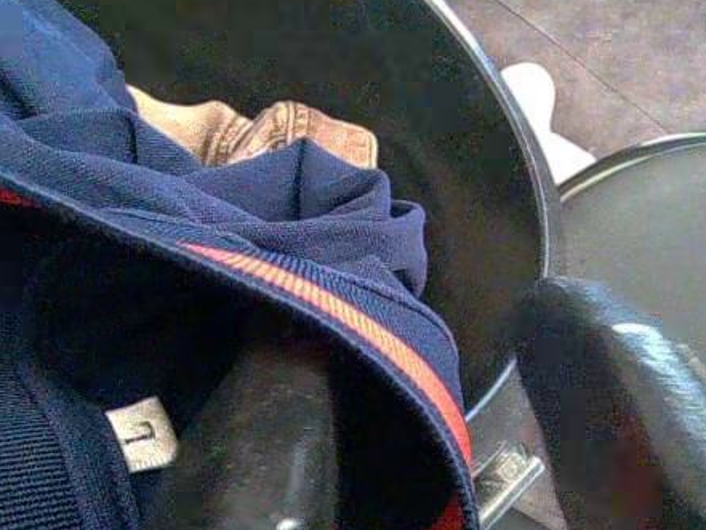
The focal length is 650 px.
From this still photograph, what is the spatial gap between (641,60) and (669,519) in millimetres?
936

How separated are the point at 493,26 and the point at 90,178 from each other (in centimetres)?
84.4

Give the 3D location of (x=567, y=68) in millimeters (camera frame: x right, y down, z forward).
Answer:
(283, -259, 881)

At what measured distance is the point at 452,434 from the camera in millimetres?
81

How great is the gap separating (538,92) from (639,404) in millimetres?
813

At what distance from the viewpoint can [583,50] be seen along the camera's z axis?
0.874 m

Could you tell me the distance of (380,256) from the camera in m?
0.165

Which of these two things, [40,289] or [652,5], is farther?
[652,5]

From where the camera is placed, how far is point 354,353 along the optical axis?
0.078 metres

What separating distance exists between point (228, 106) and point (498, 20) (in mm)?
619

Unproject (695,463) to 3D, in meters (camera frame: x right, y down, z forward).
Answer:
(0.032, 0.018, 0.060)

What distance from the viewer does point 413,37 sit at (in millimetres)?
294

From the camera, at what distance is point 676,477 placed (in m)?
0.060

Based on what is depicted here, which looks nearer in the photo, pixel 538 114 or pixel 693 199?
pixel 693 199

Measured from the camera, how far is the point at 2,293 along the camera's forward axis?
13.6 centimetres

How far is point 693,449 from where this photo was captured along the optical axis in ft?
0.198

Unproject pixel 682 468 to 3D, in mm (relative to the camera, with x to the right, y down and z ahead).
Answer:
(31, 19, 60)

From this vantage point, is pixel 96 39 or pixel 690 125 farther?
pixel 690 125

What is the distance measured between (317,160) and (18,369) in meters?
0.099

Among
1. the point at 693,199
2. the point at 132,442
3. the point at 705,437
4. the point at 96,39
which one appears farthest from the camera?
the point at 693,199

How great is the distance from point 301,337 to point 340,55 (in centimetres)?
25.7

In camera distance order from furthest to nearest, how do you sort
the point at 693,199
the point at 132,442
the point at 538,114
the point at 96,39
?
the point at 538,114 > the point at 693,199 > the point at 96,39 > the point at 132,442

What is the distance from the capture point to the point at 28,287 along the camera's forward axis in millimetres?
141
